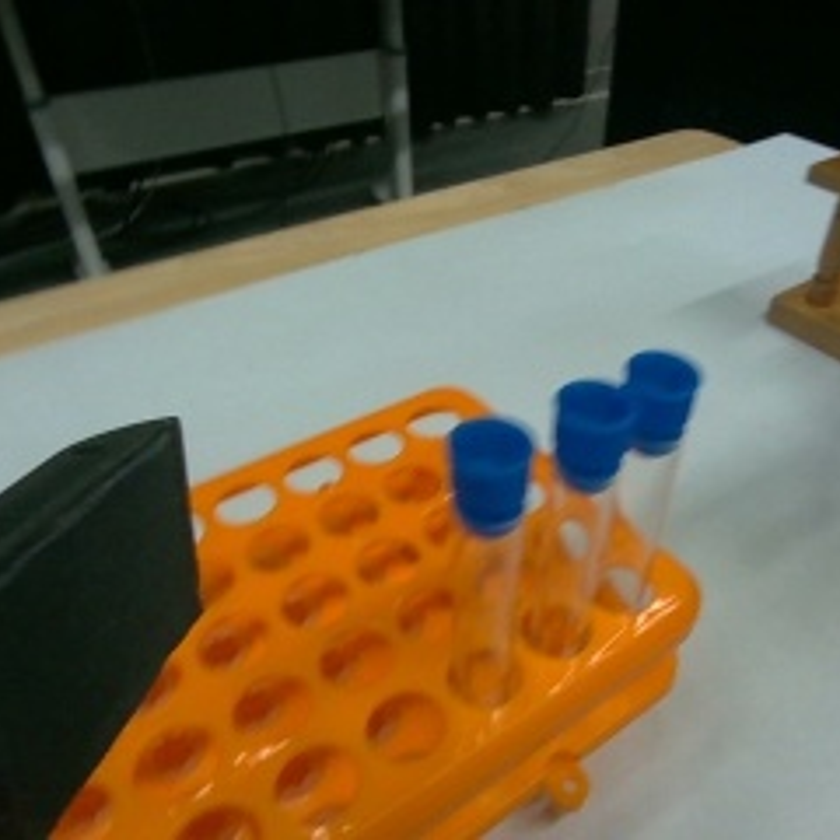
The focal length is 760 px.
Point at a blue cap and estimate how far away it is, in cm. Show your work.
Position in the image: (596, 411)
Edge pixels: (588, 492), (598, 384)
Size in pixels = √((598 − 588)² + (492 − 384)²) = 108 px
Physical size ≈ 2.2 cm
Depth = focal length × physical size / size in pixels = 760 × 2.2 / 108 = 15.5 cm
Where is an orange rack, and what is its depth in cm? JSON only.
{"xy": [302, 733], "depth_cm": 17.1}
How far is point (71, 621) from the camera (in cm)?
6.5
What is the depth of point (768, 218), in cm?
50.7
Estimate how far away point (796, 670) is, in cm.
24.0
